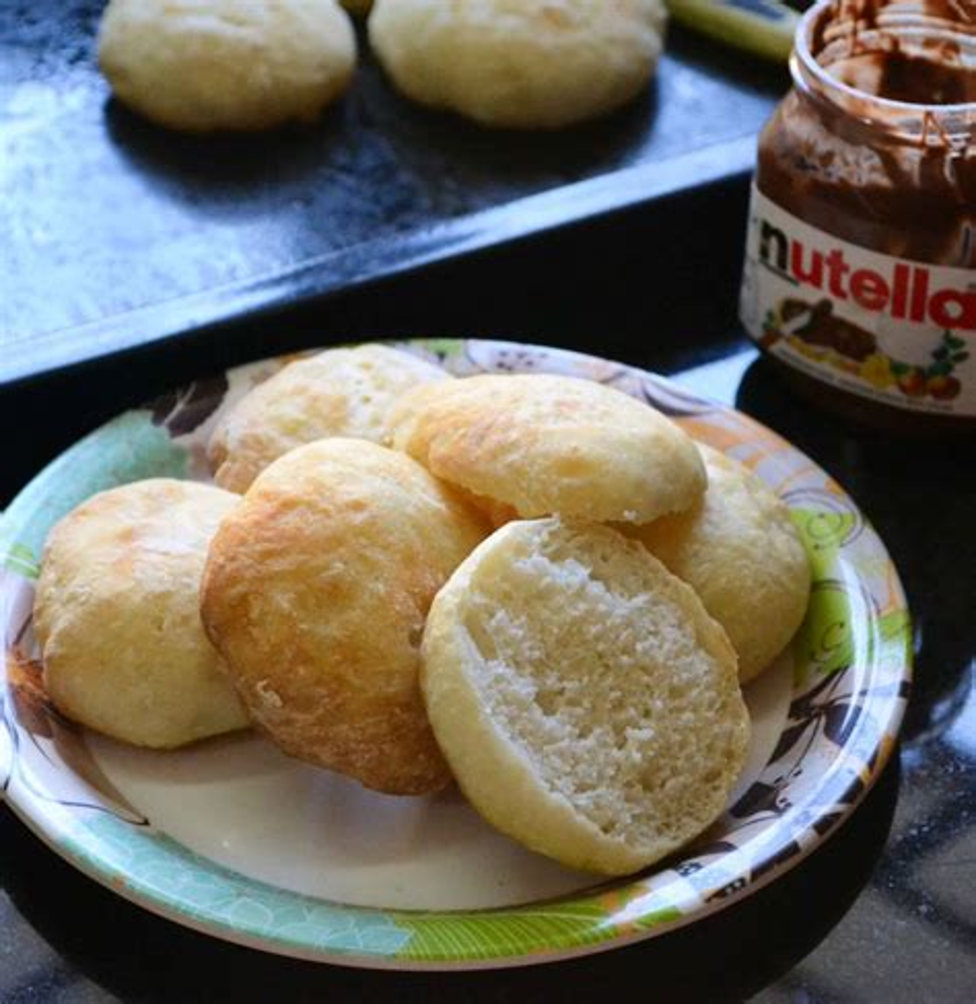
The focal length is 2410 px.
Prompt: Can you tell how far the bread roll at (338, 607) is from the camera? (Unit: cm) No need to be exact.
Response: 54

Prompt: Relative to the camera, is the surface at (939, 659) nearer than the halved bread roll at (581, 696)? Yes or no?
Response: No

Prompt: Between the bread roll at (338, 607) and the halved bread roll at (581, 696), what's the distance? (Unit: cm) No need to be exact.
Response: 6

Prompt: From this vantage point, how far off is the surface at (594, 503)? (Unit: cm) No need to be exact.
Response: 55

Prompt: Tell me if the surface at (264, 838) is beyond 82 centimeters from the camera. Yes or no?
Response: No

